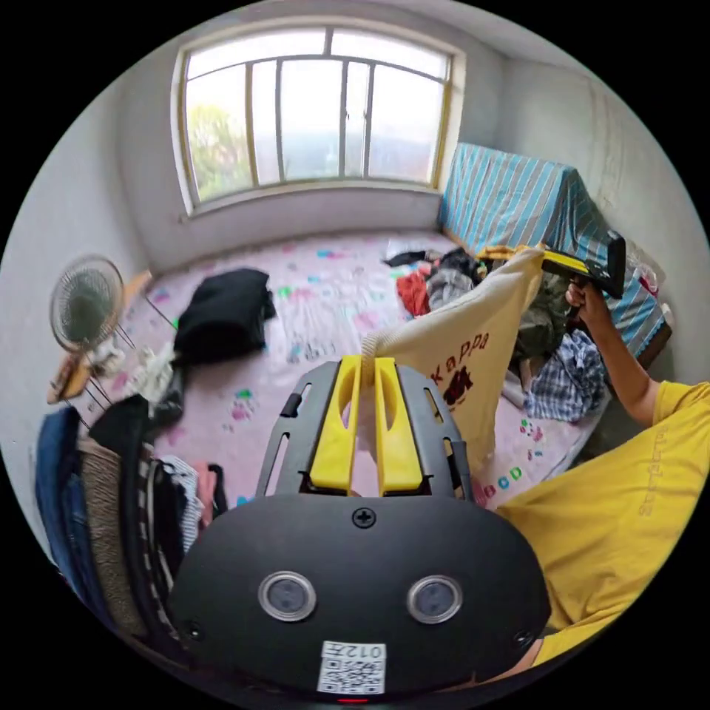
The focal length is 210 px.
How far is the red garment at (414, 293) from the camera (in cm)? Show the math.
Physical size ~ 16.8 cm
Endpoints: (399, 298), (426, 291)
Size in pixels = sqrt((426 - 399)**2 + (298 - 291)**2) = 28 px
Depth = focal length * physical size / size in pixels = 210 * 16.8 / 28 = 126.0 cm
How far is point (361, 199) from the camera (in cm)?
186.4
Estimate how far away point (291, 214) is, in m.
1.797
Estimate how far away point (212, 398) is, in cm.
81.5
